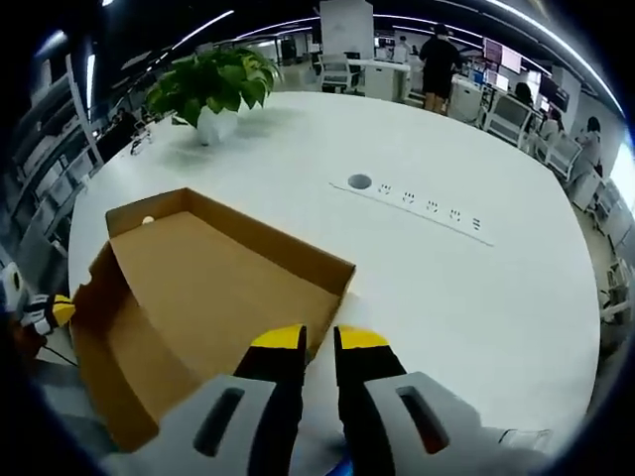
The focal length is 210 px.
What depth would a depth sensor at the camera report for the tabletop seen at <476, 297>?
Around 7.7 inches.
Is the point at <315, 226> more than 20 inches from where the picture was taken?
Nope.
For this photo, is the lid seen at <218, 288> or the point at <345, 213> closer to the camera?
It's the lid seen at <218, 288>.
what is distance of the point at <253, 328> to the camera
Roughly 5.7 inches from the viewpoint.
